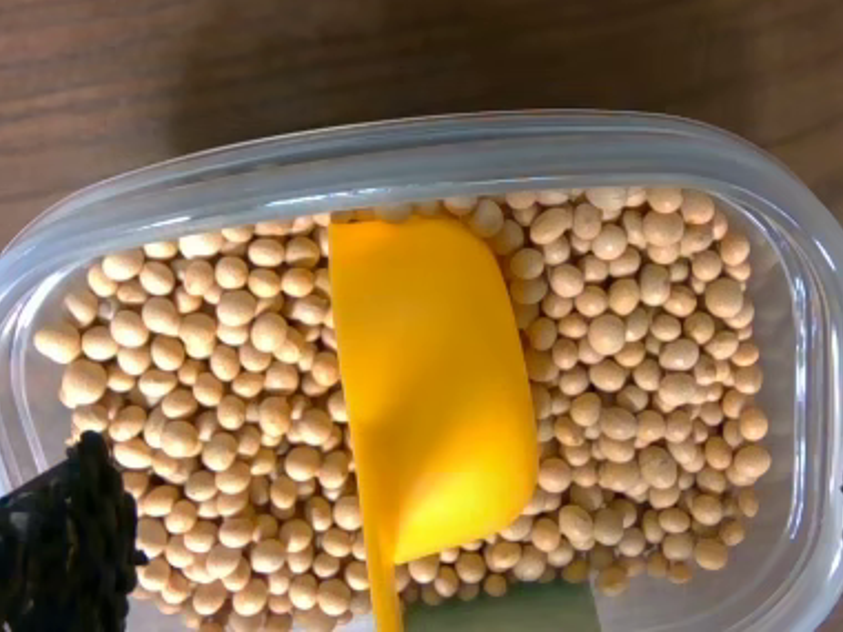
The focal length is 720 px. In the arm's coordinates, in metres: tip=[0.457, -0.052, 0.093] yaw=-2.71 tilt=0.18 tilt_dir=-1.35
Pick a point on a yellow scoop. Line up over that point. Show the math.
Yellow scoop: at (429, 340)
Spot straight below the gripper: (456, 380)
Offset right in the picture ~ -0.004 m
Offset up in the picture ~ 0.007 m
Picture right, in the arm's axes = (cos(yaw), sin(yaw)) = (cos(-2.71), sin(-2.71)) = (-0.908, -0.418)
Picture up, in the arm's axes = (-sin(yaw), cos(yaw)) = (0.418, -0.908)
Move = offset right * picture right + offset up * picture up = -0.004 * (-0.908, -0.418) + 0.007 * (0.418, -0.908) = (0.007, -0.005) m
New position = tip + move = (0.457, -0.052) + (0.007, -0.005) = (0.464, -0.057) m
Distance to move = sqrt(0.007**2 + (-0.005)**2) = 0.009 m
Already lined up (within 0.02 m)? 0.009 < 0.02, so yes
